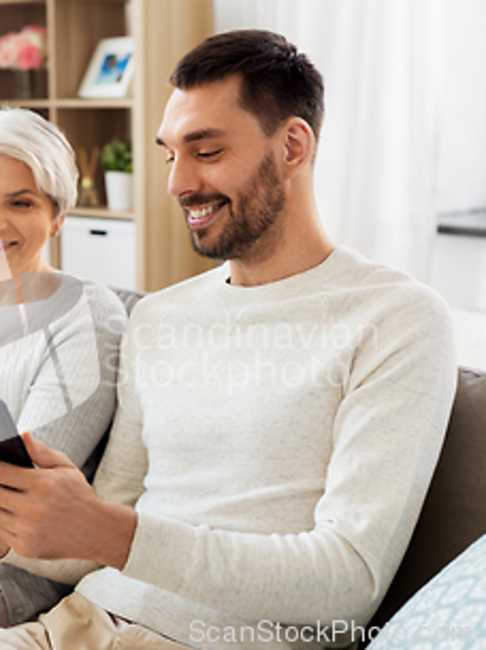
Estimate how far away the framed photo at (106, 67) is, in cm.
324.8
